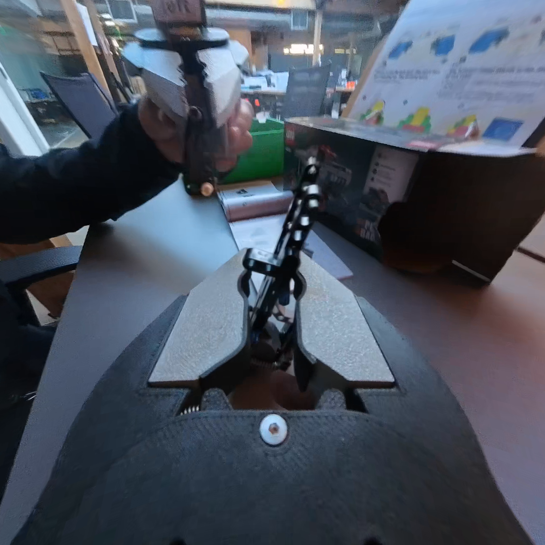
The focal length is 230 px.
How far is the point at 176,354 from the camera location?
0.231 feet

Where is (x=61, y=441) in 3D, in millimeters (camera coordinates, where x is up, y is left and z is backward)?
(-122, 152, -165)

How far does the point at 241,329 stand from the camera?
0.079m

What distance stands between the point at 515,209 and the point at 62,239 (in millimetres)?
1444

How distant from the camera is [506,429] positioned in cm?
16.5

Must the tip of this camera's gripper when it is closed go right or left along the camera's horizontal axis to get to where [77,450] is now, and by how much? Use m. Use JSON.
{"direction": "left", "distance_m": 0.042}

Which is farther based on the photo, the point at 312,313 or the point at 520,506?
the point at 520,506

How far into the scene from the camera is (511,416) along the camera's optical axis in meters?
0.171

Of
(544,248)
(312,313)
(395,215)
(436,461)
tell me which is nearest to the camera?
(436,461)

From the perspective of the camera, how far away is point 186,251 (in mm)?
343

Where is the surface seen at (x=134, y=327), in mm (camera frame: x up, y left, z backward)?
(-58, 144, -238)

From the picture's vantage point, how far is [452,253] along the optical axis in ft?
0.946

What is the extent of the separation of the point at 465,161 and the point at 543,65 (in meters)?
0.187

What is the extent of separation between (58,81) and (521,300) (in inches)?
66.61

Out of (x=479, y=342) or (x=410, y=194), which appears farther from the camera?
(x=410, y=194)

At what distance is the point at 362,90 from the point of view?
433 mm

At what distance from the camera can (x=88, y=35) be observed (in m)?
3.587

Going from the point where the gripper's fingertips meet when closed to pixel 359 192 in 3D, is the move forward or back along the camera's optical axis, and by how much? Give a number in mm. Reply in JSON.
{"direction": "forward", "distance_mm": 151}

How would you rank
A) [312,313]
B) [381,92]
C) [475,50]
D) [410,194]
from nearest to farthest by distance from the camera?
1. [312,313]
2. [410,194]
3. [475,50]
4. [381,92]

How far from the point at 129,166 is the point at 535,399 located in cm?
46.0

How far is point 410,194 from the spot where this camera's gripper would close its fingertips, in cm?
19.4

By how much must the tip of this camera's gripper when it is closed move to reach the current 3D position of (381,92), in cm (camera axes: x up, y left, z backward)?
(30.4, -19.3, -25.2)

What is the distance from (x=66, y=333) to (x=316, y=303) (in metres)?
0.275

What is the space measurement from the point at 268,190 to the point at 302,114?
1.462 meters

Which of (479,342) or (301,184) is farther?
(479,342)

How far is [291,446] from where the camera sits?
1.86 inches

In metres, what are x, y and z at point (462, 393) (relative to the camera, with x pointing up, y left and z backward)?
(-0.098, -0.153, -0.184)
